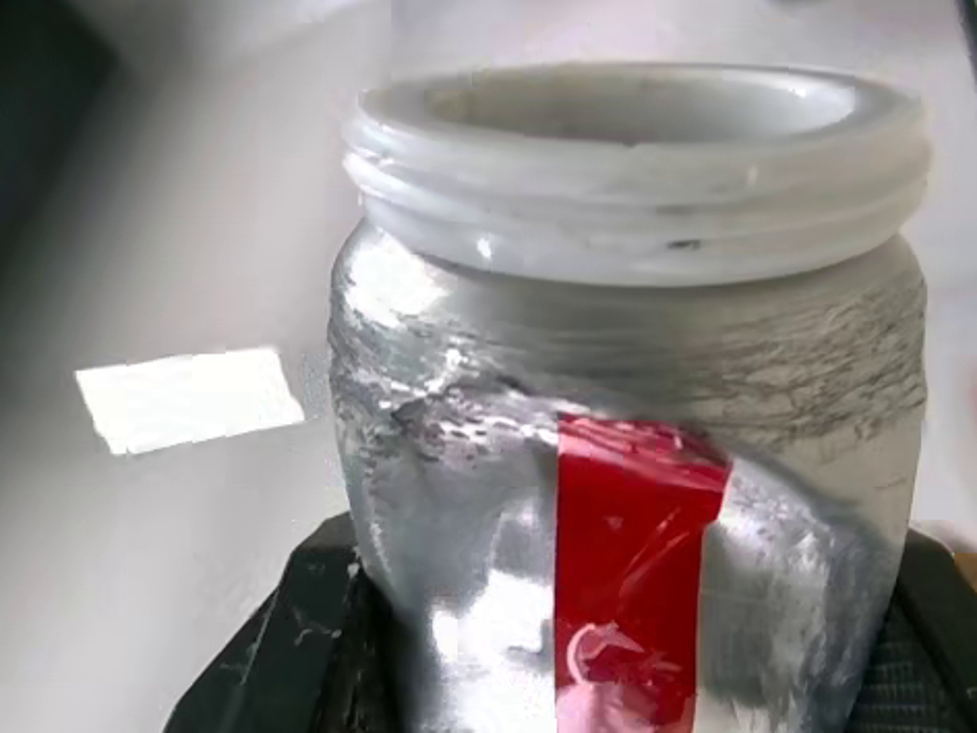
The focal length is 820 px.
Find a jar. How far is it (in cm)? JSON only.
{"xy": [634, 516], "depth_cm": 5.9}
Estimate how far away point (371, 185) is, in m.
0.06
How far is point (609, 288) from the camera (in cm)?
5.5
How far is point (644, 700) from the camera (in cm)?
6.7
